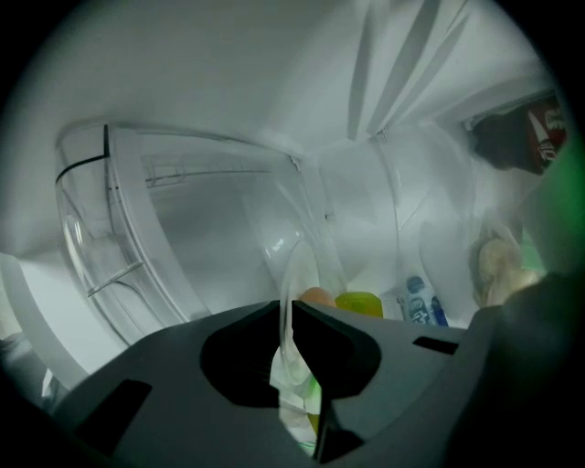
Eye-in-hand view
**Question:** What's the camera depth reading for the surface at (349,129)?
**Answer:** The camera is 16.2 centimetres from the surface at (349,129).

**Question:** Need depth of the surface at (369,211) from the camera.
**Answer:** The camera is 26.4 centimetres from the surface at (369,211).

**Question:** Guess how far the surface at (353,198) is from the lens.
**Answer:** I'd say 26.7 centimetres.

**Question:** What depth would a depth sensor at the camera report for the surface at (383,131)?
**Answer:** Maybe 18.6 centimetres.

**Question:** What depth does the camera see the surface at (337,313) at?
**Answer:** I'd say 7.8 centimetres.

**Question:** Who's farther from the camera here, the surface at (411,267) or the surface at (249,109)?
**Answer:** The more distant is the surface at (411,267).

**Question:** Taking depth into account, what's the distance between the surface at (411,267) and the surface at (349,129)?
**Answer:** Roughly 33.0 centimetres.

